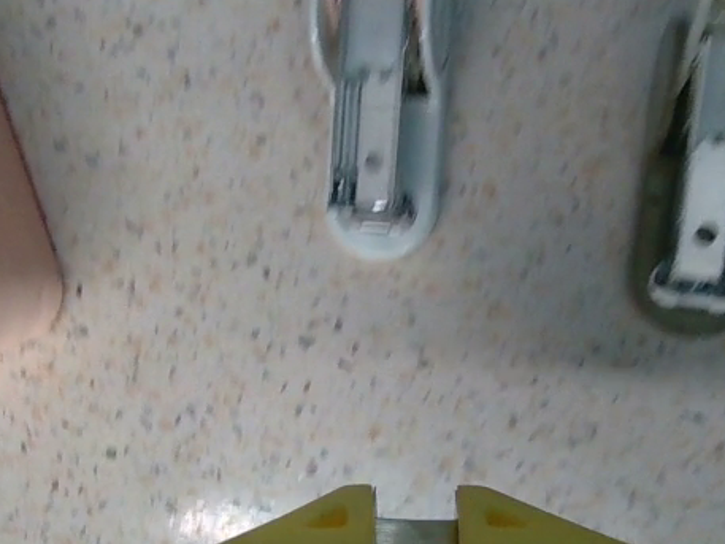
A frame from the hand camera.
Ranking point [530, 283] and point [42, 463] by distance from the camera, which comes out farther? Between point [530, 283] and point [42, 463], the greater distance from the camera belongs to point [42, 463].
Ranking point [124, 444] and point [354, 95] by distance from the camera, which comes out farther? Between point [124, 444] and point [354, 95], the greater distance from the camera belongs to point [124, 444].
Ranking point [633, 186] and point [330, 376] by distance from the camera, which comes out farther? Between point [633, 186] and point [330, 376], the greater distance from the camera belongs to point [330, 376].
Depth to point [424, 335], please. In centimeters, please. Point [424, 335] is at a depth of 15.6cm.
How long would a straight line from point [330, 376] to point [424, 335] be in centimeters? Straight-line distance, point [330, 376] to point [424, 335]: 2.8cm.
